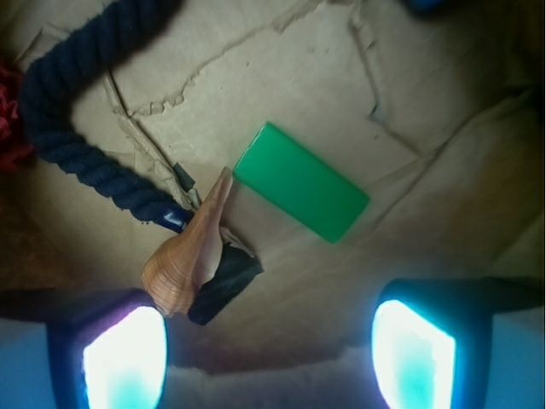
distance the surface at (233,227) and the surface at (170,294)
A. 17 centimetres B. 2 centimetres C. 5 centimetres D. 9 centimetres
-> C
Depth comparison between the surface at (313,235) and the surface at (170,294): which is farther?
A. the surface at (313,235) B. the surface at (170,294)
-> A
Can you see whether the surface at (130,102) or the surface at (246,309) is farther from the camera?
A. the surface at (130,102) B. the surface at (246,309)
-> B
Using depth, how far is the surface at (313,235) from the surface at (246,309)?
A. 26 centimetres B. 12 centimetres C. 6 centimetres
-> C
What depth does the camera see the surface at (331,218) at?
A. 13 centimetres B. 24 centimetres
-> A
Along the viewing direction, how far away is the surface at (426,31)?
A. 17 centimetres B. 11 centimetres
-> B
